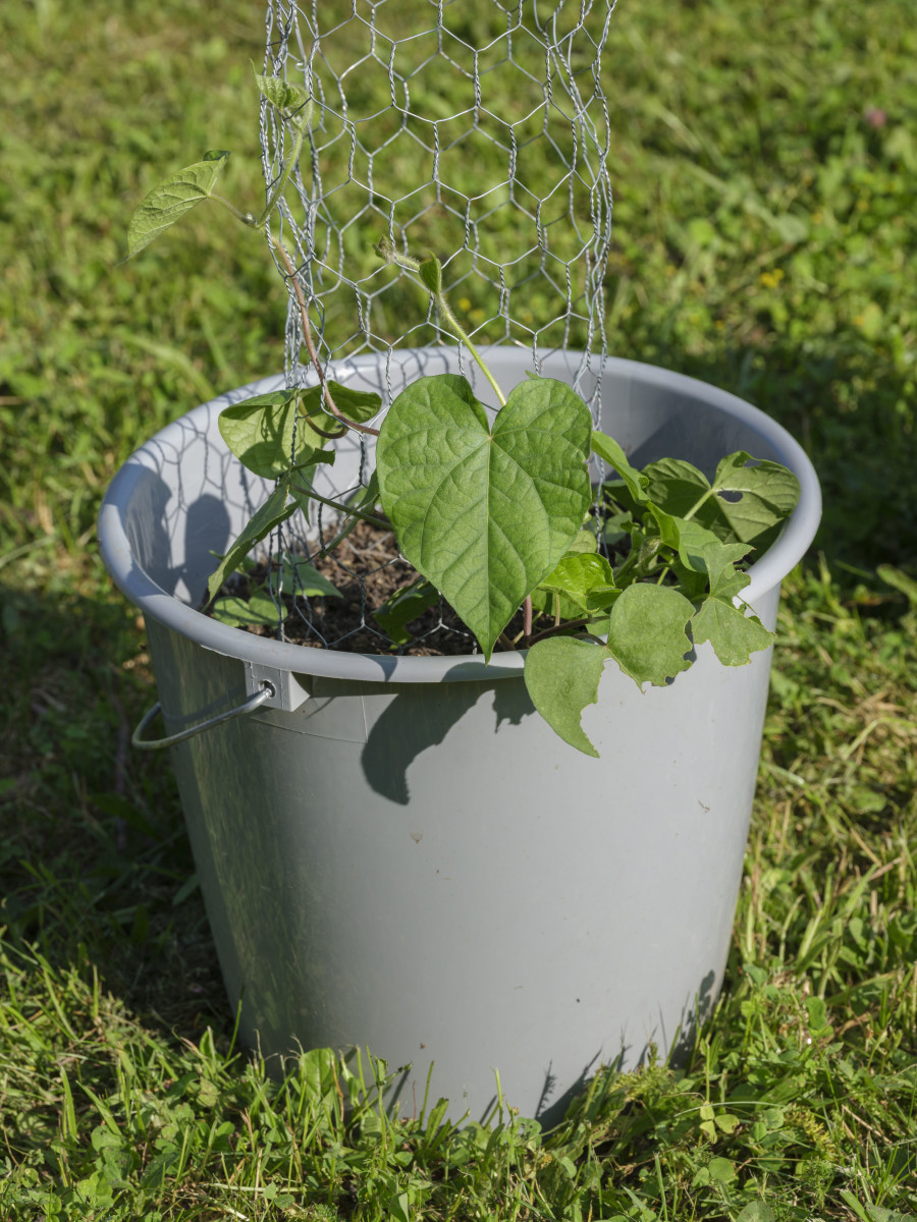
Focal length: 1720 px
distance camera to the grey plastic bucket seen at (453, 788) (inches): 27.8
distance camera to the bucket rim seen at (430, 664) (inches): 26.3
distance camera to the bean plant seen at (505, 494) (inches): 25.8
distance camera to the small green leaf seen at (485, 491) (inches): 25.9
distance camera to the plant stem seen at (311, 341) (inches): 28.6
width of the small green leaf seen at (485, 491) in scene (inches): 3.1
